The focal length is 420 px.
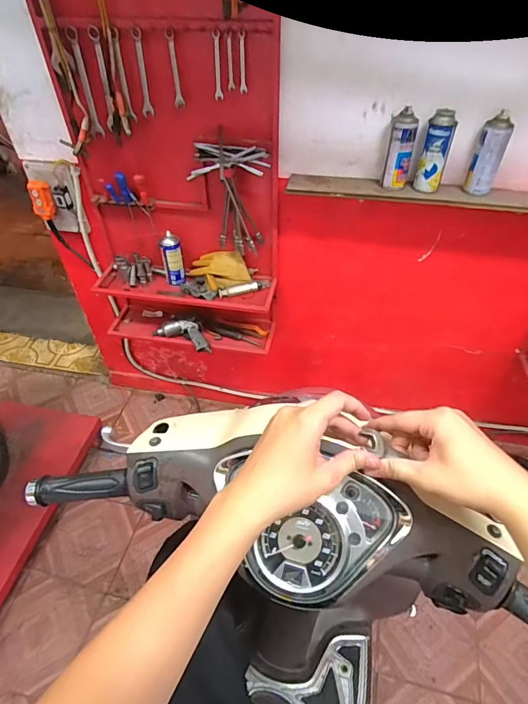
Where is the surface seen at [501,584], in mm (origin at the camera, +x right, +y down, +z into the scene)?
(223, 218, 392)

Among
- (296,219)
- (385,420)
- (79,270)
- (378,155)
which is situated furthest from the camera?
(79,270)

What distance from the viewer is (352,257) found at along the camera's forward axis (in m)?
1.322

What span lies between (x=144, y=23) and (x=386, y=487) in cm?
107.3

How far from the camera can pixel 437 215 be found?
3.743 ft

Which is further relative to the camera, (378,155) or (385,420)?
(378,155)

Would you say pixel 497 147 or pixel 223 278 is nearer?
pixel 497 147

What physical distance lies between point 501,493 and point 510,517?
18 mm

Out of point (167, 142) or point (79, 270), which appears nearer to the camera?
point (167, 142)

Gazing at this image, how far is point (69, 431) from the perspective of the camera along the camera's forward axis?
5.539ft

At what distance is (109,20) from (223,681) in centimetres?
123.5

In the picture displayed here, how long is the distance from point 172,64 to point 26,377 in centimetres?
157.9

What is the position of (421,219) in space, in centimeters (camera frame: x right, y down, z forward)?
(44.0, -37.0, 116.9)

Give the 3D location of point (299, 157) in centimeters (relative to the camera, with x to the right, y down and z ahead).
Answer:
(9.2, -51.1, 109.6)

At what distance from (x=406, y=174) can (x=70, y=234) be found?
3.433 ft

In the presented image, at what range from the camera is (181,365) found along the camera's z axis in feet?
5.865

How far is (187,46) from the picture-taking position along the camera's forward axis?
0.945 m

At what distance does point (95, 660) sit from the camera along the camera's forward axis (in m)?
0.304

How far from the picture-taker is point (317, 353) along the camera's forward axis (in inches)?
62.40

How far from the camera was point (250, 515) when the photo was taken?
339 millimetres

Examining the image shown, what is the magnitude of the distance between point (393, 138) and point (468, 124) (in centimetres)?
19.2

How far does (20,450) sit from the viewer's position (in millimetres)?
1654

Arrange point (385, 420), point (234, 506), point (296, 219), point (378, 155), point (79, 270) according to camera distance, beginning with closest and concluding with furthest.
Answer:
point (234, 506) → point (385, 420) → point (378, 155) → point (296, 219) → point (79, 270)
